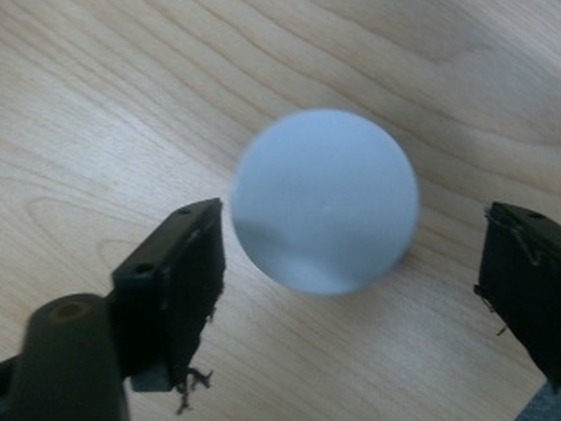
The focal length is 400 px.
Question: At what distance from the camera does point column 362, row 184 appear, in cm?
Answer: 8.2cm

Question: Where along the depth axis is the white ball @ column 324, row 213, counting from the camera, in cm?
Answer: 8.4cm

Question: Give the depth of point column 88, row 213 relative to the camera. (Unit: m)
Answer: 0.149m

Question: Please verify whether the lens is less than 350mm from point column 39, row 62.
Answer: yes

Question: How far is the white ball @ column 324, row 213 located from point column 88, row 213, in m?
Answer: 0.102m

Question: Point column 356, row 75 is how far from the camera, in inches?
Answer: 5.1in

